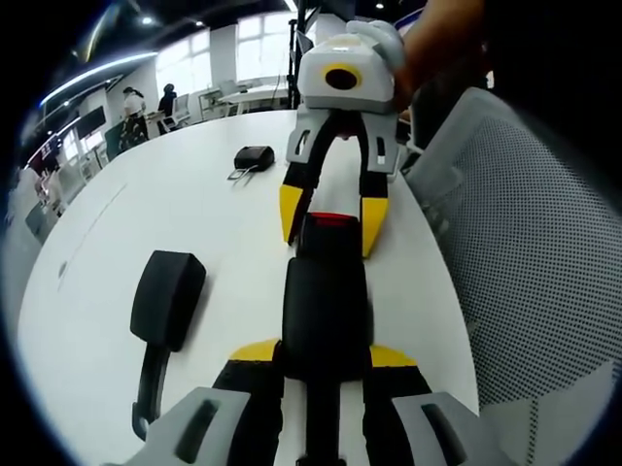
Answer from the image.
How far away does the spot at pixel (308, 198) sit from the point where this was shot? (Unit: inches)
7.0 in

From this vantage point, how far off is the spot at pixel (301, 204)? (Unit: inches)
6.7 in

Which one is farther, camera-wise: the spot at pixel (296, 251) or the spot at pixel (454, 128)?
The spot at pixel (454, 128)

